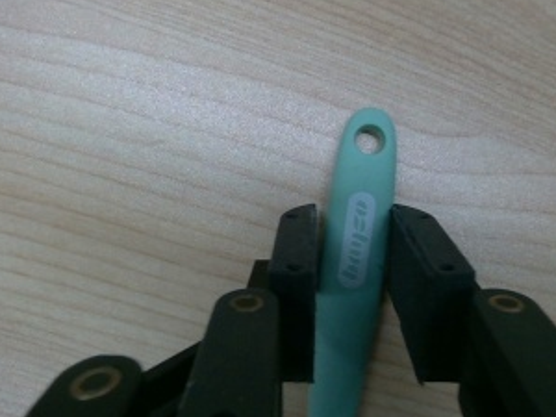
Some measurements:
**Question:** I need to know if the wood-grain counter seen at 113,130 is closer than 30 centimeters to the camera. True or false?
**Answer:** true

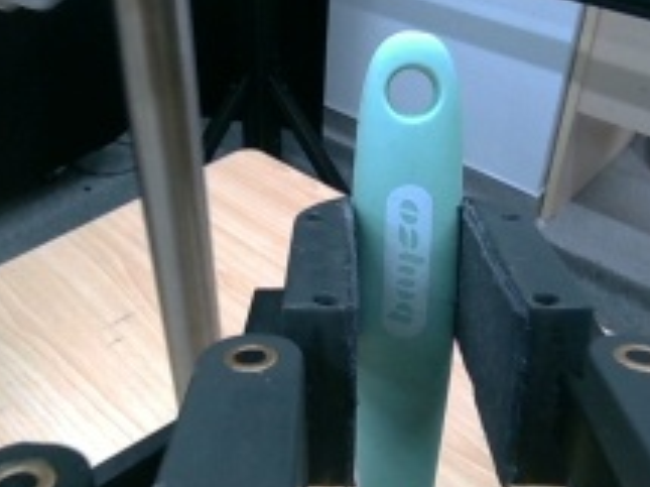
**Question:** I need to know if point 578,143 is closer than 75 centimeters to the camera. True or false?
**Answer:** false

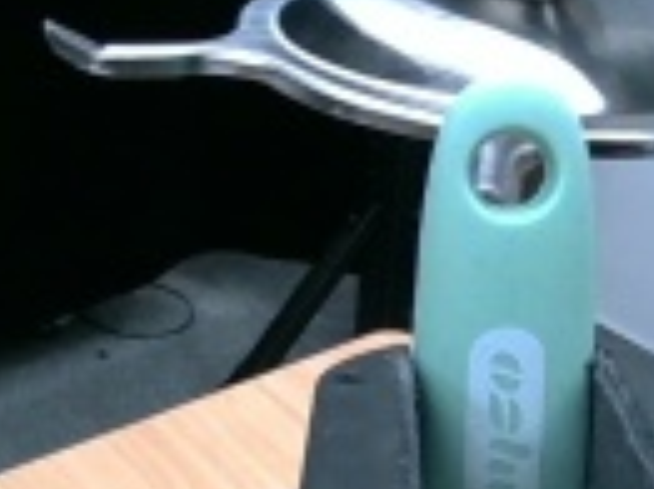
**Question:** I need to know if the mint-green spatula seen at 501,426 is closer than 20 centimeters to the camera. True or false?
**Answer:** true

